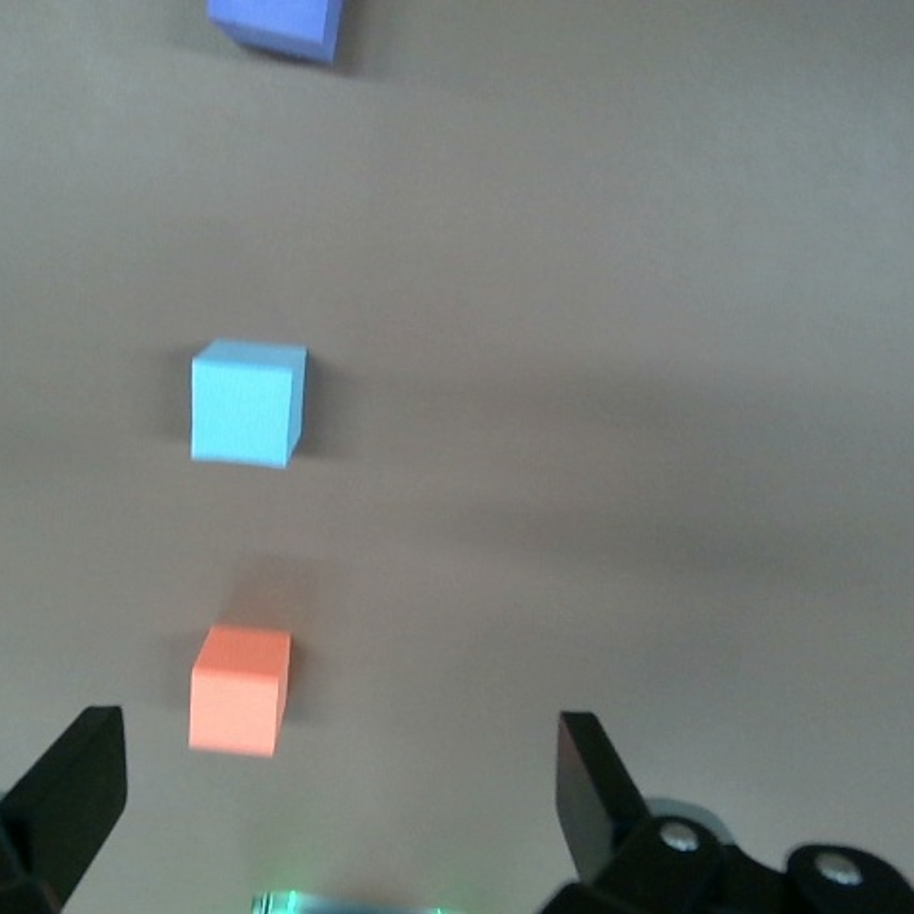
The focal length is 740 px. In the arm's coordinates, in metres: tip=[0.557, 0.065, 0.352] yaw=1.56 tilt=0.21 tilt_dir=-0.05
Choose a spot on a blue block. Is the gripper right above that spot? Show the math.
Blue block: at (246, 385)
Where the gripper would land: (379, 384)
Offset right in the picture ≈ -0.075 m
Offset up in the picture ≈ 0.014 m
Picture right, in the arm's axes = (cos(yaw), sin(yaw)) = (cos(1.56), sin(1.56)) = (0.011, 1.000)
Picture up, in the arm's axes = (-sin(yaw), cos(yaw)) = (-1.000, 0.011)
Move = offset right × picture right + offset up × picture up = -0.075 × (0.011, 1.000) + 0.014 × (-1.000, 0.011) = (-0.015, -0.075) m
Target = tip + move = (0.557, 0.065) + (-0.015, -0.075) = (0.542, -0.010) m
Length of the move = √((-0.015)² + (-0.075)²) = 0.076 m
Lined up (within 0.02 m)? 0.076 ≥ 0.02, so no
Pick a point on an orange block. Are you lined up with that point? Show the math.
Orange block: at (237, 684)
Where the gripper would land: (379, 384)
Offset right in the picture ≈ -0.100 m
Offset up in the picture ≈ -0.197 m
Picture right, in the arm's axes = (cos(yaw), sin(yaw)) = (cos(1.56), sin(1.56)) = (0.011, 1.000)
Picture up, in the arm's axes = (-sin(yaw), cos(yaw)) = (-1.000, 0.011)
Move = offset right × picture right + offset up × picture up = -0.100 × (0.011, 1.000) + (-0.197) × (-1.000, 0.011) = (0.196, -0.102) m
Target = tip + move = (0.557, 0.065) + (0.196, -0.102) = (0.753, -0.037) m
Length of the move = √(0.196² + (-0.102)²) = 0.221 m
Lined up (within 0.02 m)? 0.221 ≥ 0.02, so no
